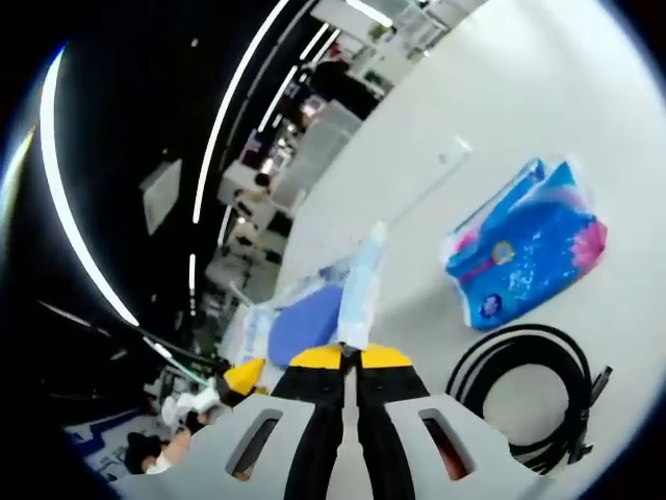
| far object the spot at pixel <253, 197> vs the spot at pixel <435, 278> | the spot at pixel <253, 197> |
| d(the spot at pixel <253, 197>, the spot at pixel <228, 271>) | 198.4 cm |
| depth offset the spot at pixel <405, 311> relative to the spot at pixel <467, 406> | 11.7 cm |
| the spot at pixel <228, 271> distance from viewpoint | 410.9 cm |
| estimated depth of the spot at pixel <427, 299> | 20.6 cm |
| spatial distance the spot at pixel <427, 299> to the spot at pixel <405, 311> | 3.1 cm |
| distance from the spot at pixel <435, 278> to the spot at pixel <410, 81> | 63.1 cm |
| the spot at pixel <410, 81> depth value | 52.7 cm |
